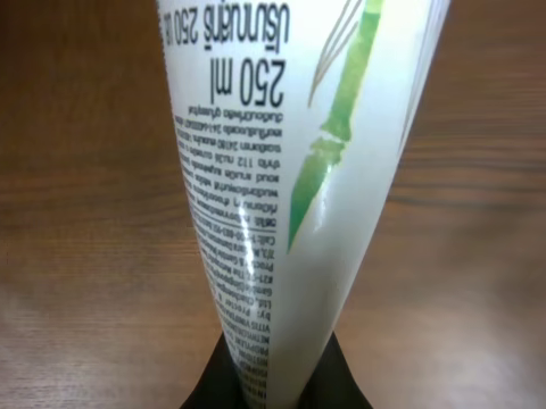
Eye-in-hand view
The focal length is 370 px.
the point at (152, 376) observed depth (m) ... 0.23
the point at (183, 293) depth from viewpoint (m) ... 0.22
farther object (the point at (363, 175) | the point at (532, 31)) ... point at (532, 31)
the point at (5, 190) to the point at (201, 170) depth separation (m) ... 0.15
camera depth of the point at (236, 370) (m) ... 0.07
